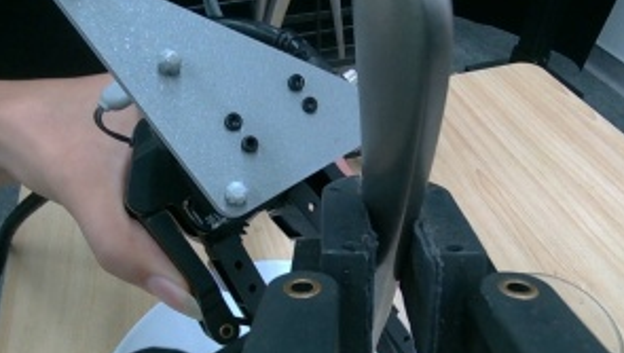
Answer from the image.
Q1. What is the distance between pixel (424,7) and pixel (299,282), measured point to point? Use meters.
A1. ~0.04 metres

Q2. Which one is less deep in the scene, pixel (608,157) or pixel (299,282)?
A2. pixel (299,282)

Q3. Who is nearer to the camera, pixel (582,191) or pixel (214,45)?
A3. pixel (214,45)

Q4. Which is closer: pixel (155,5), pixel (424,7)?
A4. pixel (424,7)

Q5. How far away from the viewer does pixel (542,58) sit? Use meters.
A5. ~1.51 metres

